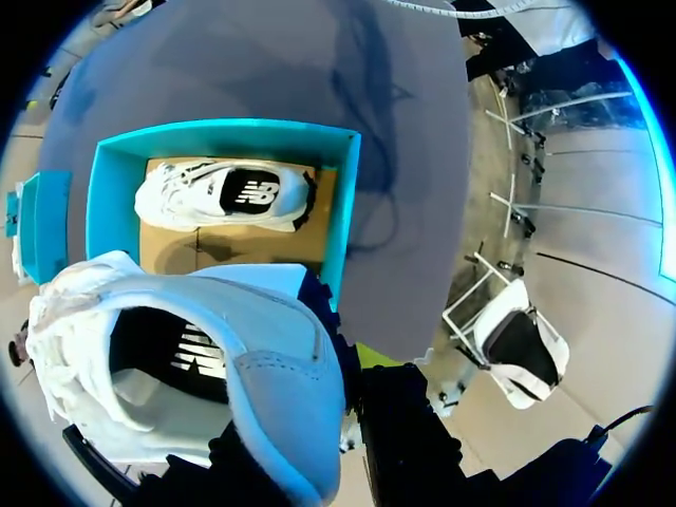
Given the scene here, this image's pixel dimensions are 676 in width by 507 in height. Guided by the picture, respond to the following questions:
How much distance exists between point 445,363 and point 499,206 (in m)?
1.19

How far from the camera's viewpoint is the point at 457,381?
57.31 inches

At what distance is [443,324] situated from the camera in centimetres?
131.6

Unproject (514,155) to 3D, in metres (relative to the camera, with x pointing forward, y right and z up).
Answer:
(1.118, 1.321, 0.762)

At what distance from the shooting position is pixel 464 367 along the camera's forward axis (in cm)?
142.8

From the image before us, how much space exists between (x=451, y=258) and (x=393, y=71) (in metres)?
0.37

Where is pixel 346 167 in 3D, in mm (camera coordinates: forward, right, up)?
(198, 10, 86)

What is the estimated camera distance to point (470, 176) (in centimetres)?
112.4

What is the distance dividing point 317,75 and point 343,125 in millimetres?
112

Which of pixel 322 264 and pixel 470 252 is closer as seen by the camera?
pixel 322 264

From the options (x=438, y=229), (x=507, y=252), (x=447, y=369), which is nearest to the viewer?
(x=438, y=229)

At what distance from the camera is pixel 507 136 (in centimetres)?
108.5

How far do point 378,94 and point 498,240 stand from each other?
54.97 inches

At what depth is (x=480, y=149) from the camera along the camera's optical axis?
1092 millimetres

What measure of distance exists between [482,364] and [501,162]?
129.1 cm

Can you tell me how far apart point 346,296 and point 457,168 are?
0.993ft

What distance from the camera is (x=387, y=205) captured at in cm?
33.9

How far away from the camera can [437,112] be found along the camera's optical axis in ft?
1.03

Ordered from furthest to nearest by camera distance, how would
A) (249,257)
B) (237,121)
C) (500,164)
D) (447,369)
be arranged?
(447,369)
(500,164)
(249,257)
(237,121)

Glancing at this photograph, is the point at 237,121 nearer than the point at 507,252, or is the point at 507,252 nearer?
the point at 237,121

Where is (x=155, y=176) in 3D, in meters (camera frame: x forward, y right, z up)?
(0.219, -0.249, 0.114)

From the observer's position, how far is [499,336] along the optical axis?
2.646 feet

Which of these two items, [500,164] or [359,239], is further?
[500,164]
